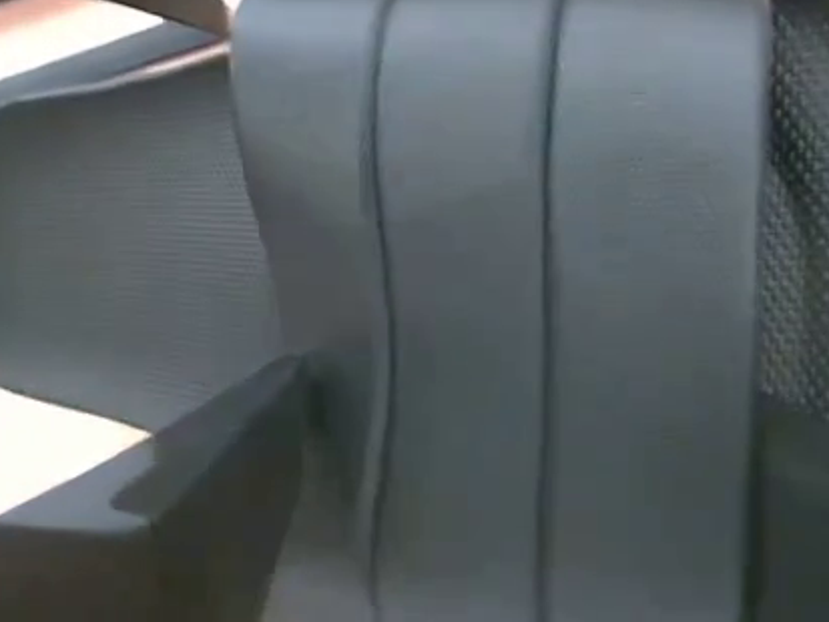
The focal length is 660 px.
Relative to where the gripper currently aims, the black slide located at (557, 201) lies 0.6 centimetres right and 3.3 centimetres up.
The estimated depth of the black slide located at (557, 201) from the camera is 8.7 centimetres.
